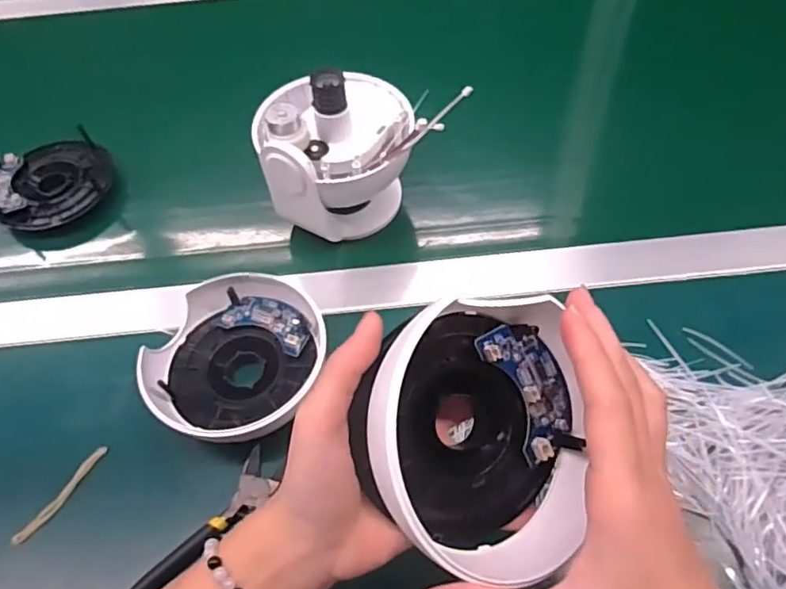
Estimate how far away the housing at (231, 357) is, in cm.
38.9
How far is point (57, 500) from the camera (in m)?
0.366
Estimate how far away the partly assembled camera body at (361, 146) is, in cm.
45.1
